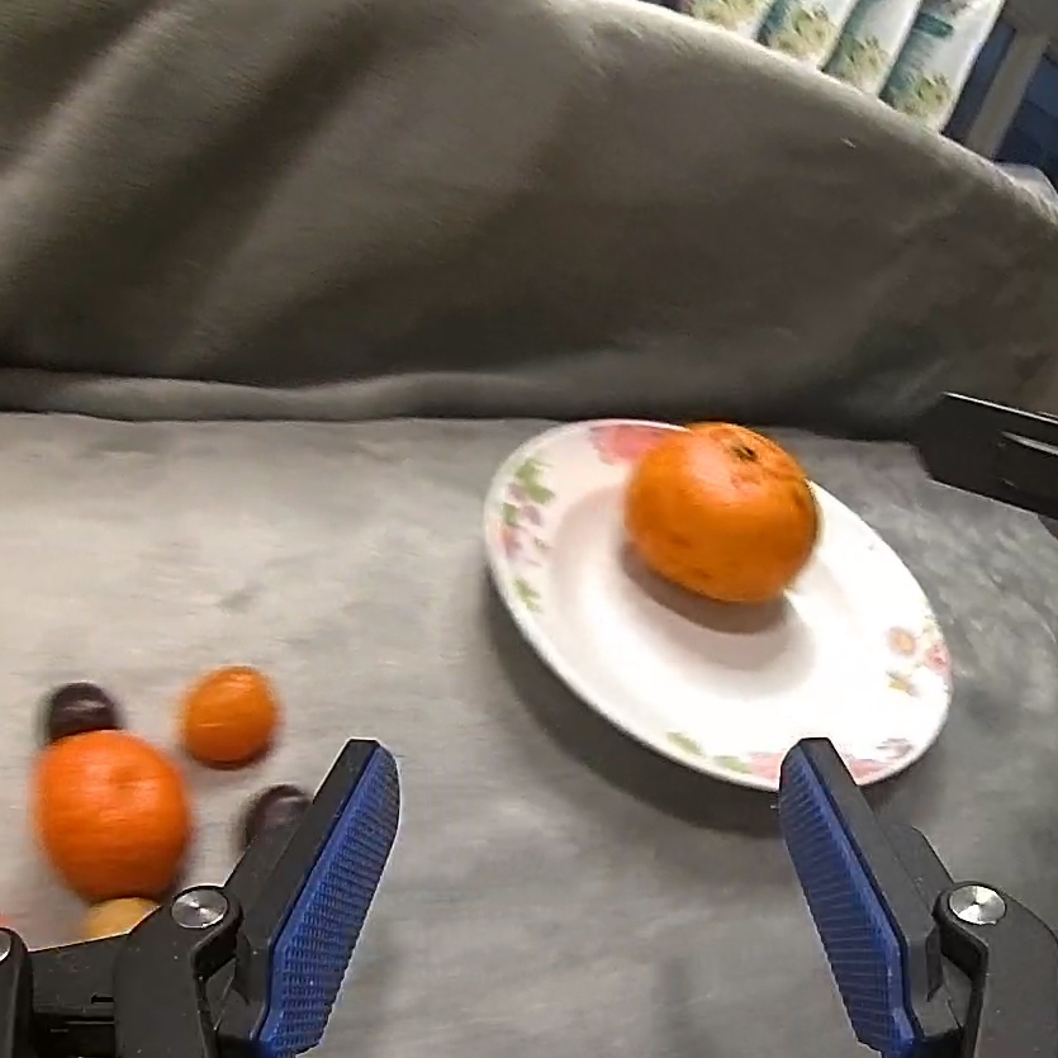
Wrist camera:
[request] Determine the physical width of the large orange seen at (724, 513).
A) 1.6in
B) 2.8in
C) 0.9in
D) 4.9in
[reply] B
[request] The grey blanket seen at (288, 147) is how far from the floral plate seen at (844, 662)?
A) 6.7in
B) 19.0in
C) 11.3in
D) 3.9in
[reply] C
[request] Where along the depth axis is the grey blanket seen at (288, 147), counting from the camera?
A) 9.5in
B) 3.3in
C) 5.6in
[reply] A
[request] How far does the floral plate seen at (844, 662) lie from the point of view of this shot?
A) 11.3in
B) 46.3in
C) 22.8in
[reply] A
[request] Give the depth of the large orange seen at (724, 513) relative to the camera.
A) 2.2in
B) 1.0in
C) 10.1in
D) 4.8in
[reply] C
